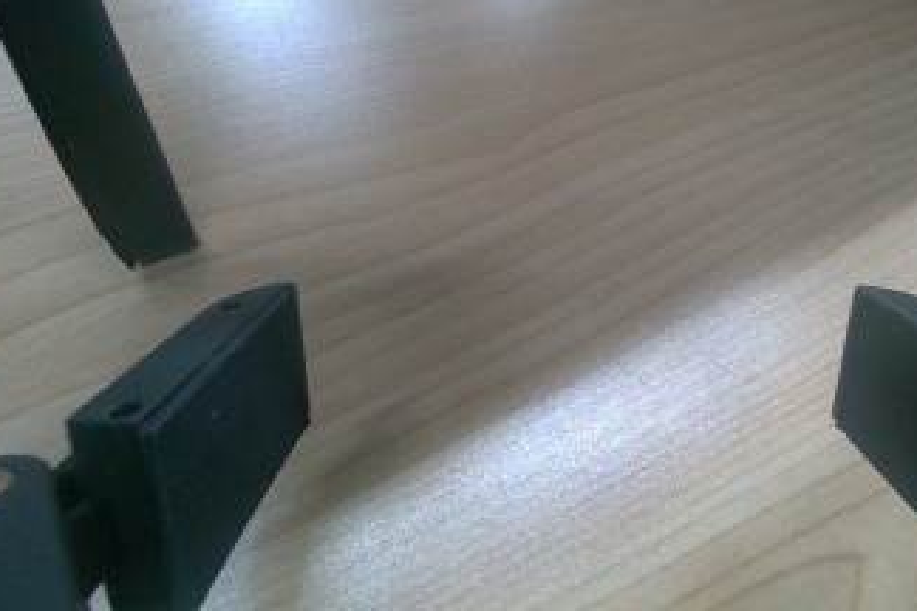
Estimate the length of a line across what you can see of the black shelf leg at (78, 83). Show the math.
Actual size ~ 1.4 cm
Edges: (36, 106), (123, 60)
Apparent size = sqrt((123 - 36)**2 + (106 - 60)**2) = 98 px
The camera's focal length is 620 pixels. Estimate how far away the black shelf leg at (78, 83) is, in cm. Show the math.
Distance = focal length * actual size / apparent size = 620 * 1.4 / 98 = 8.9 cm
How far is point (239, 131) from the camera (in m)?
0.16
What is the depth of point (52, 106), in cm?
9.3
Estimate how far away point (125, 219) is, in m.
0.12
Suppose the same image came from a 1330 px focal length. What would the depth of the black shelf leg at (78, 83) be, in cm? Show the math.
Distance = focal length * actual size / apparent size = 1330 * 1.4 / 98 = 19.0 cm
